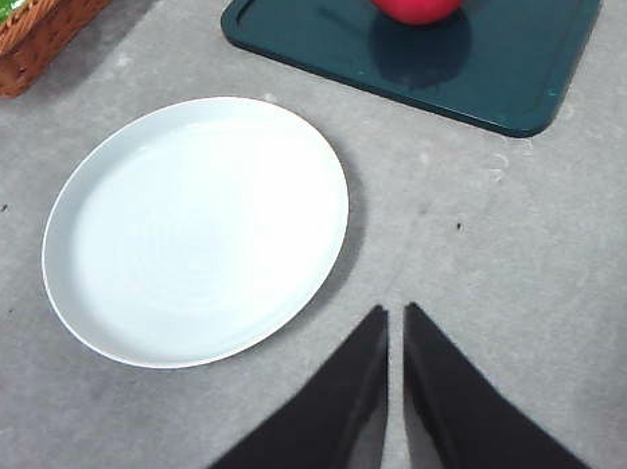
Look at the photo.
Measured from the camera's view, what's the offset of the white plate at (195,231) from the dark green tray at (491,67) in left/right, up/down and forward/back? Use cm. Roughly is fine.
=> 19 left, then 11 down, then 6 back
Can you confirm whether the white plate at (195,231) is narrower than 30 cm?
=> Yes
